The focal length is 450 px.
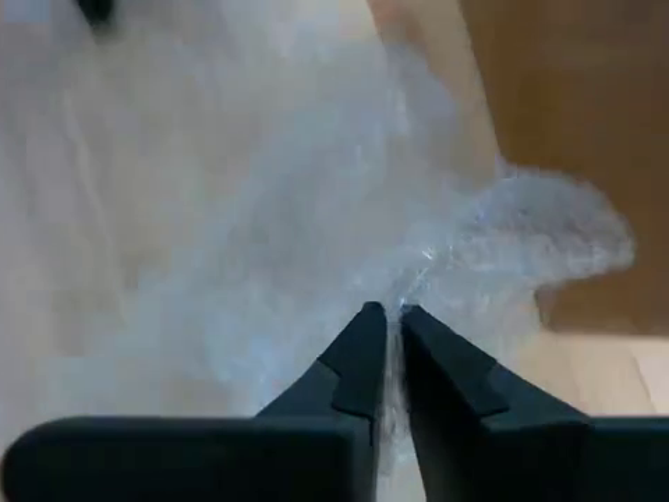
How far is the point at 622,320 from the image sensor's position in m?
0.18

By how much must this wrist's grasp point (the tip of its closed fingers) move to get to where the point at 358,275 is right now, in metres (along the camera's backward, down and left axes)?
(-0.102, -0.008, 0.005)

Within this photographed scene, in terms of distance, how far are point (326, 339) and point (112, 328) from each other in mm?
89

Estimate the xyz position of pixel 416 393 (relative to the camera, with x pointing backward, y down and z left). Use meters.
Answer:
(-0.086, 0.027, -0.016)

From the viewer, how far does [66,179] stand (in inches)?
7.55

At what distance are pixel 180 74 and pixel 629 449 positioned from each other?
215 mm

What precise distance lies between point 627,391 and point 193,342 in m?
0.22

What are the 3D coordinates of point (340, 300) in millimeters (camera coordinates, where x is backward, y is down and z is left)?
(-208, 23, -3)

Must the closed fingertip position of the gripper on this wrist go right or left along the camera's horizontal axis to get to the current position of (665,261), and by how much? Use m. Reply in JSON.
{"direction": "right", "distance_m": 0.106}

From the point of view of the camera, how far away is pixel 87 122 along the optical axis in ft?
0.64

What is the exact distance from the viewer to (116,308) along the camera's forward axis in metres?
0.19

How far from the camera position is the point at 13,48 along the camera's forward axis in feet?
0.64

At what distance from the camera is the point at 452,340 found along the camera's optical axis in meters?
0.08

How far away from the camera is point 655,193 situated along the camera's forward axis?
15.8cm

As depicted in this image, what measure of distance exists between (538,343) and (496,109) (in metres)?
0.12

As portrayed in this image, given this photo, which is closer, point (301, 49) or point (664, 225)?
point (664, 225)

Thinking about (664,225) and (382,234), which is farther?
(382,234)

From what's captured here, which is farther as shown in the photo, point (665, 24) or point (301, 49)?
point (301, 49)

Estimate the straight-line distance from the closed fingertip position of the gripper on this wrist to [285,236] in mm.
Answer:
109

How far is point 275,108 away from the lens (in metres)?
0.21

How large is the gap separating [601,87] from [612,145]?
0.02 m

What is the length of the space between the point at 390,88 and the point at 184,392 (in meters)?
0.17

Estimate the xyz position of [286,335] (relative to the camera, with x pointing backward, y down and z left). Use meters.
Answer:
(-0.202, 0.037, 0.021)

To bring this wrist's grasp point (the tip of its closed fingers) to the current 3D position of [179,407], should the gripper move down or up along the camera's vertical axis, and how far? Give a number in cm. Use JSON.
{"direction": "down", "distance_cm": 4.6}

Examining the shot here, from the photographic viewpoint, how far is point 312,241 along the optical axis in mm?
208
